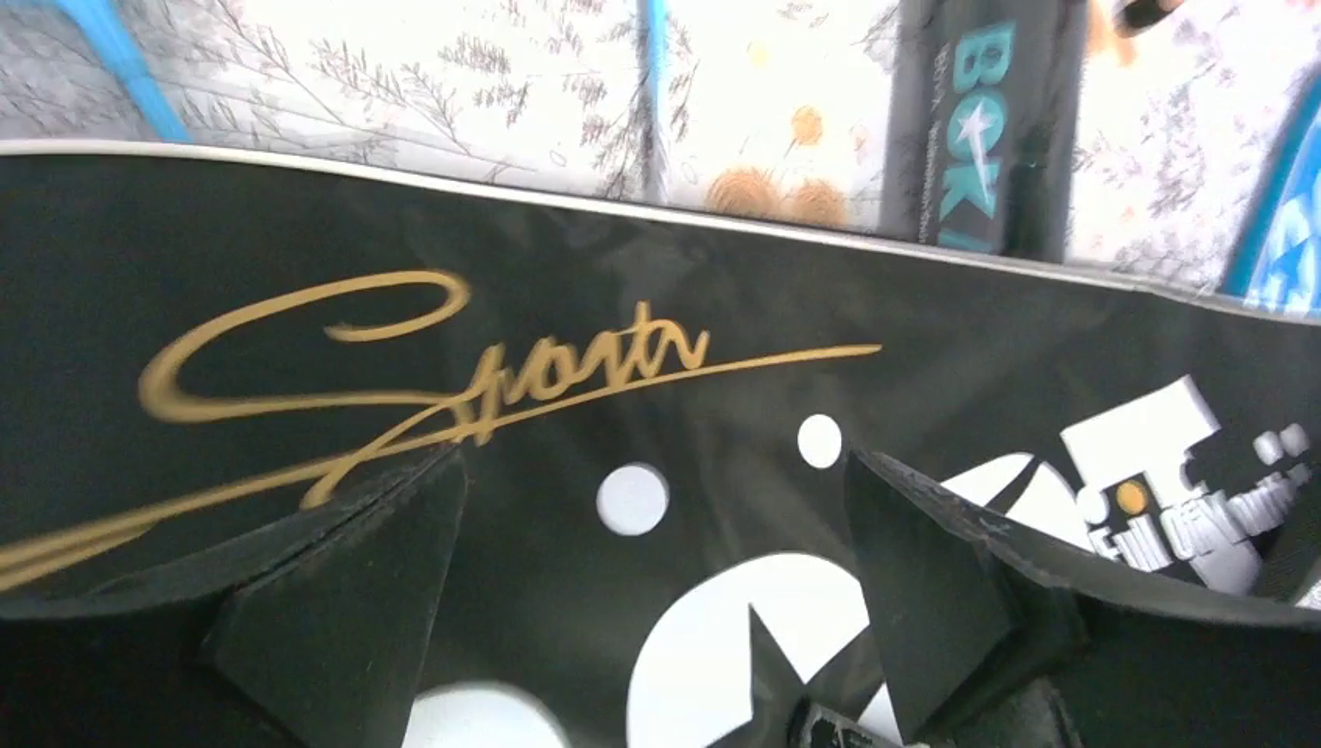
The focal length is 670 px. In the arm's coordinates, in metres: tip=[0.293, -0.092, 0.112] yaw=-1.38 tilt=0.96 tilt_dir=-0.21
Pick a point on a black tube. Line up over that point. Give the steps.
Black tube: pixel (988, 77)
Spot straight below the gripper: (592, 449)
Error right in the image ≈ 0.201 m
Error up in the image ≈ 0.153 m
Image right, in the arm's axes = (cos(yaw), sin(yaw)) = (cos(-1.38), sin(-1.38)) = (0.190, -0.982)
Image up, in the arm's axes = (-sin(yaw), cos(yaw)) = (0.982, 0.190)
Move = error right * image right + error up * image up = 0.201 * (0.190, -0.982) + 0.153 * (0.982, 0.190) = (0.188, -0.168) m
Target = tip + move = (0.293, -0.092) + (0.188, -0.168) = (0.481, -0.260) m
Length of the move = sqrt(0.188^2 + (-0.168)^2) = 0.252 m
Lined up before moving (within 0.02 m)? 0.252 >= 0.02, so no
